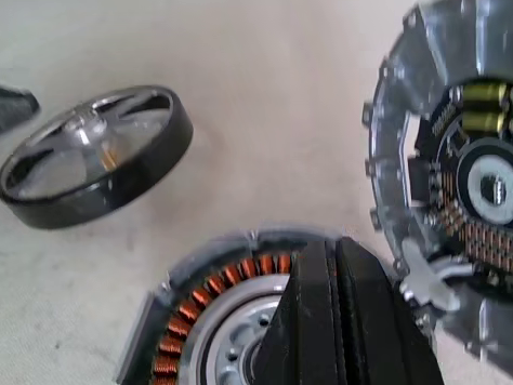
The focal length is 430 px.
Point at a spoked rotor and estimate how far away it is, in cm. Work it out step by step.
Position in the image: (95, 199)
Opposite edges: (6, 205), (185, 110)
Apparent span = √((185 − 6)² + (205 − 110)²) = 203 px
Physical span ≈ 7.7 cm
Distance from the camera = focal length × physical span / apparent span = 430 × 7.7 / 203 = 16.3 cm
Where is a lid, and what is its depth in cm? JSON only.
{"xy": [508, 190], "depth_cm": 9.0}
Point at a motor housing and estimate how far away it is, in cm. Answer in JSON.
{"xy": [176, 347], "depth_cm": 12.7}
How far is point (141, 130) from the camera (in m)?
0.176
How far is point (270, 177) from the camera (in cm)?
20.1
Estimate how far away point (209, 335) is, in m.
0.127
